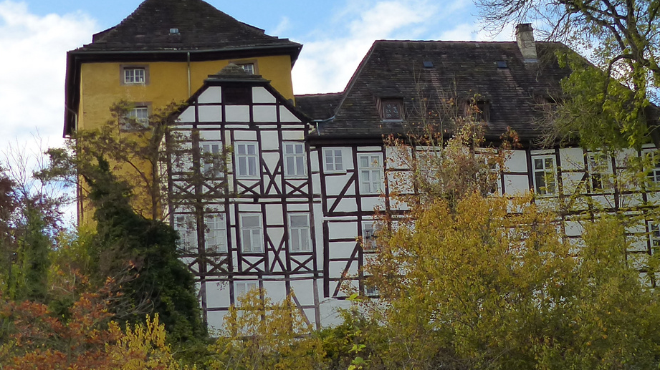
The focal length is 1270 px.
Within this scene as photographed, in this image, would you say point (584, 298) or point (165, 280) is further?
point (165, 280)

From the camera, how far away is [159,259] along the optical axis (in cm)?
2953

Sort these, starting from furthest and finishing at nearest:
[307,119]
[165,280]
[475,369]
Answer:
1. [307,119]
2. [165,280]
3. [475,369]

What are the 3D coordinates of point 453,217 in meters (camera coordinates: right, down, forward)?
(2.42, 0.65, 24.74)

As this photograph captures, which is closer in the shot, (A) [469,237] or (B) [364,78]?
(A) [469,237]

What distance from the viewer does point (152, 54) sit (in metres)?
38.9

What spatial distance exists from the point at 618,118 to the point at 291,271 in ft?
32.3

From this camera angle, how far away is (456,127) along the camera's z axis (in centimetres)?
3331

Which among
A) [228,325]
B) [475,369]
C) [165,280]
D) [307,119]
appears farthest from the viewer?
[307,119]

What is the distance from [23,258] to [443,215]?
27.1ft

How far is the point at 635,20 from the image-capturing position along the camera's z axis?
96.0 ft

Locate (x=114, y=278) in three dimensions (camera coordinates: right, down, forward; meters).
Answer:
(-4.54, 1.97, 27.68)

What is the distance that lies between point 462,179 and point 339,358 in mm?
10526

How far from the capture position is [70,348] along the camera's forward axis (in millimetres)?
19045

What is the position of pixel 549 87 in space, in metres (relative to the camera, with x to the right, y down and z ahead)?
(6.41, -2.85, 36.70)

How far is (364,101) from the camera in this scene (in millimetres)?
35615

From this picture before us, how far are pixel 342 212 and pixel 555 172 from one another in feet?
19.0

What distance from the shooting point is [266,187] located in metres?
34.2

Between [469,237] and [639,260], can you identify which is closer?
[469,237]

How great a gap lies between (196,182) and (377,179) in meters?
4.87

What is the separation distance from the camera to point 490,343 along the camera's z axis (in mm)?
20523

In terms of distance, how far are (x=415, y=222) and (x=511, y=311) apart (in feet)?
19.3

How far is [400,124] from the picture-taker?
114 feet
